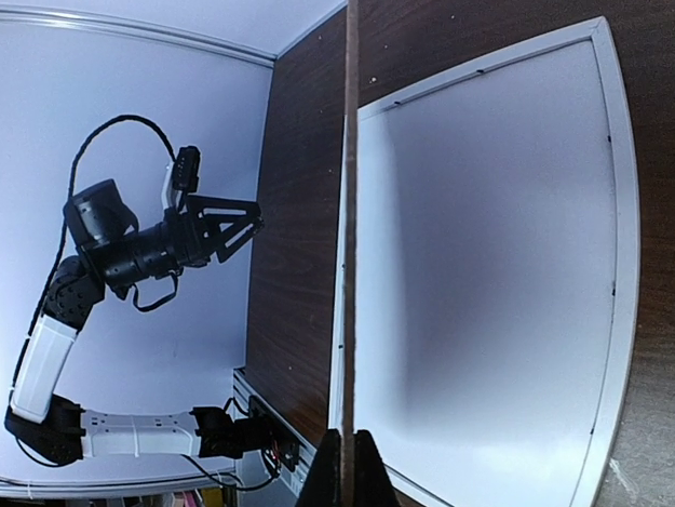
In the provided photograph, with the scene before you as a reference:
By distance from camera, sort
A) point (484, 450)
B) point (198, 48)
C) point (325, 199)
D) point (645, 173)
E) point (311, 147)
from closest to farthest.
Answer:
point (645, 173) → point (484, 450) → point (325, 199) → point (311, 147) → point (198, 48)

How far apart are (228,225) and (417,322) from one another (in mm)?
224

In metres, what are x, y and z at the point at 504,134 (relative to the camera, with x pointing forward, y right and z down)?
(0.282, 0.144, -0.102)

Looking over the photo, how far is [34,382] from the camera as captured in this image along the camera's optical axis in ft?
1.100

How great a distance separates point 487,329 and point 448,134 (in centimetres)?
18.7

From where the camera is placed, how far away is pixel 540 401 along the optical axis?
240 mm

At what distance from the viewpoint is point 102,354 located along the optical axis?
0.617 meters

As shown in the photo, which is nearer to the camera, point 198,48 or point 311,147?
point 311,147

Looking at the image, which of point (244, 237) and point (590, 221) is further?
point (244, 237)

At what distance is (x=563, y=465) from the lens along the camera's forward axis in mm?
212

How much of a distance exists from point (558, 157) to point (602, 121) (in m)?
0.046

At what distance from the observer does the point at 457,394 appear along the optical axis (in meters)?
0.308

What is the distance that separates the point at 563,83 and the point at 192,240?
36.5 cm

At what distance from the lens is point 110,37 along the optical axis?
0.570m

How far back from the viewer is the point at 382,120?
16.54 inches

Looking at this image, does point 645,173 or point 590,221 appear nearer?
point 645,173

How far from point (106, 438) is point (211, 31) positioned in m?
0.783

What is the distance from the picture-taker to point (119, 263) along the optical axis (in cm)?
36.8

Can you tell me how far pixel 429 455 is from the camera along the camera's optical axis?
1.067 feet

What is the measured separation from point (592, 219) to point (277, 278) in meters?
0.508

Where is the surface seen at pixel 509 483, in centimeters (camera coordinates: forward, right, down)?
(24.7, 14.7, 19.7)

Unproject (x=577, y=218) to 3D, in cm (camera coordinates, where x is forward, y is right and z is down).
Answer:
(22.8, 17.5, -2.5)

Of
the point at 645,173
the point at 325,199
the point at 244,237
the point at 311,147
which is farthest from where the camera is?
the point at 311,147
